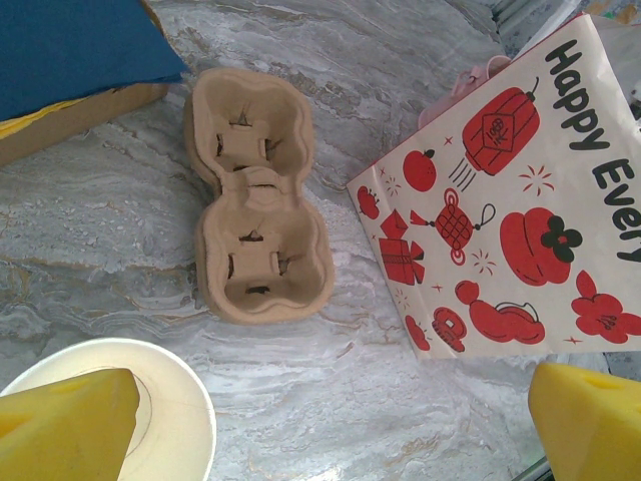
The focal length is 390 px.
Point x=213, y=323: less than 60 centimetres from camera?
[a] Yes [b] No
a

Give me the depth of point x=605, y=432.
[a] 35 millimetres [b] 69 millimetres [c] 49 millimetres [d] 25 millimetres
b

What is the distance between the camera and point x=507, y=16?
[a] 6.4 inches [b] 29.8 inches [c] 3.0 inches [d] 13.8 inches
b

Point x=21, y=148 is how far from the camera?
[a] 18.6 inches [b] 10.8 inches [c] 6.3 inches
b

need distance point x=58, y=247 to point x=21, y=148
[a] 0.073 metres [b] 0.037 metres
a

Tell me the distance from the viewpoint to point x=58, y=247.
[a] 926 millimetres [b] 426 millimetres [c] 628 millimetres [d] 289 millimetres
d

